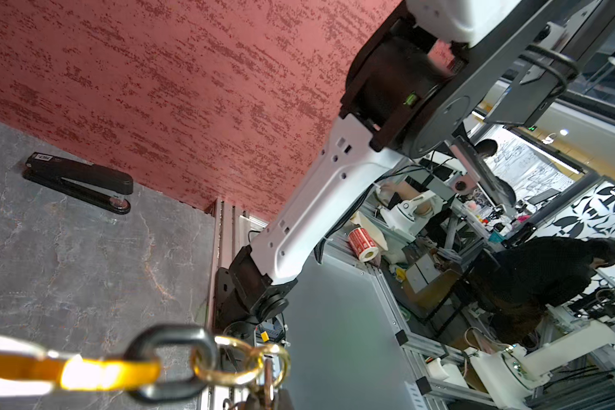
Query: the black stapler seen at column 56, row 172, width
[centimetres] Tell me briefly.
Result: Something like 5.4 centimetres.
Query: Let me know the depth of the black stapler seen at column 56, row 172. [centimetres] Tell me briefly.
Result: Close to 43.8 centimetres.
